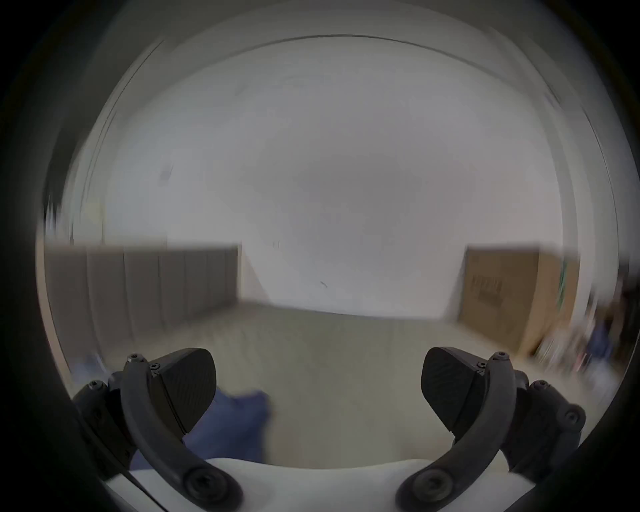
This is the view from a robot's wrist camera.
[request] Say the depth of the spot at <196, 390>.
[reply] about 57 millimetres
[request] Find the depth of the spot at <197, 376>.
[reply] about 60 millimetres
[request] Q: distance between the spot at <196, 390> and the spot at <197, 376>?
[reply] about 6 millimetres
